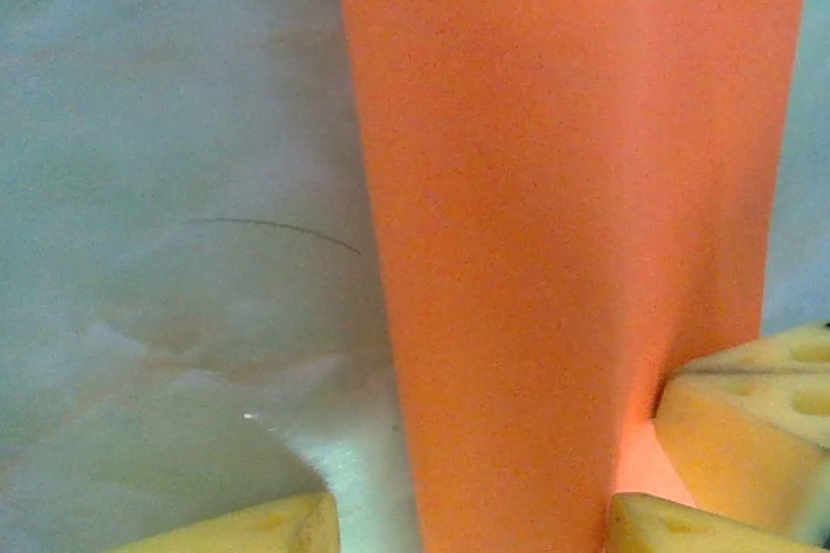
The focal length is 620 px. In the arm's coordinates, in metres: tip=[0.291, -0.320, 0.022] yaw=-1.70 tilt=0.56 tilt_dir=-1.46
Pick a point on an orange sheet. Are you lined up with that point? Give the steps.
Orange sheet: at (573, 80)
Where the gripper would land: (445, 456)
Error right in the picture ≈ 0.021 m
Error up in the picture ≈ 0.059 m
Picture right, in the arm's axes = (cos(yaw), sin(yaw)) = (cos(-1.70), sin(-1.70)) = (-0.129, -0.992)
Picture up, in the arm's axes = (-sin(yaw), cos(yaw)) = (0.992, -0.129)
Move = error right × picture right + error up × picture up = 0.021 × (-0.129, -0.992) + 0.059 × (0.992, -0.129) = (0.056, -0.028) m
Goal = tip + move = (0.291, -0.320) + (0.056, -0.028) = (0.347, -0.348) m
Length of the move = √(0.056² + (-0.028)²) = 0.063 m
Lined up (within 0.02 m)? 0.063 ≥ 0.02, so no
